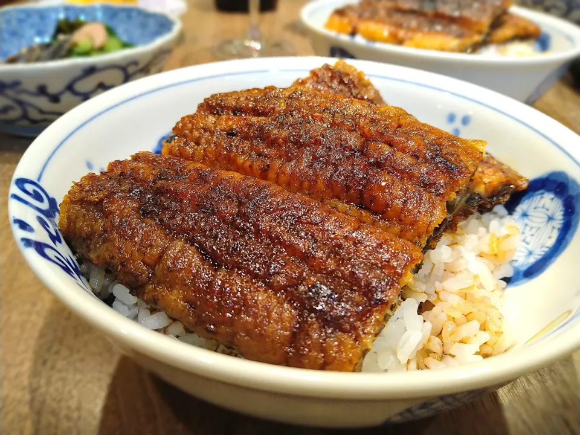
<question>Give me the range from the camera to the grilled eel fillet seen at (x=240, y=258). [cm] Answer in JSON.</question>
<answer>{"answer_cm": 16.3}</answer>
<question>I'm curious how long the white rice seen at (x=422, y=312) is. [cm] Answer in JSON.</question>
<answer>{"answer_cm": 12.8}</answer>
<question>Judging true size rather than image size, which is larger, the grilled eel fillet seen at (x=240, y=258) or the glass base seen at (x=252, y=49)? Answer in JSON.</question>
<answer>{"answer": "grilled eel fillet"}</answer>
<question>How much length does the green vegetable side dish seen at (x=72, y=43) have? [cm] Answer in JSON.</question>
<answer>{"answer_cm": 8.3}</answer>
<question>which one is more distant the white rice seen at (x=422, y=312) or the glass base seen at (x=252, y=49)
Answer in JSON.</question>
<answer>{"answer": "glass base"}</answer>
